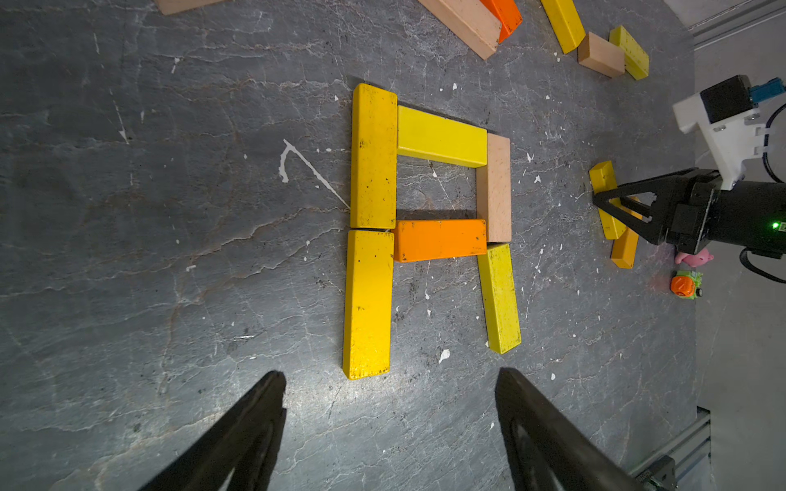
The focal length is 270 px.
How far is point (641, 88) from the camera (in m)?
0.421
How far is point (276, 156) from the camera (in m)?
0.169
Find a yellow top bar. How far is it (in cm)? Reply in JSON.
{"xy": [440, 135], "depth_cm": 21.1}
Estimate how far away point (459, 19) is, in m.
0.226
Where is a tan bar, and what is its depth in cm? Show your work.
Location: (495, 187)
Edge pixels: (476, 188), (511, 188)
Size in pixels = 511 - 476 = 35 px
True size ≈ 3.3 cm
Distance = focal length × true size / size in pixels = 270 × 3.3 / 35 = 25.5 cm
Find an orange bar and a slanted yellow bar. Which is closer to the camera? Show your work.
Orange bar: at (440, 239), depth ≈ 21.0 cm
Slanted yellow bar: at (500, 298), depth ≈ 24.0 cm
Compare the depths: 21.0 < 24.0
Closer: orange bar
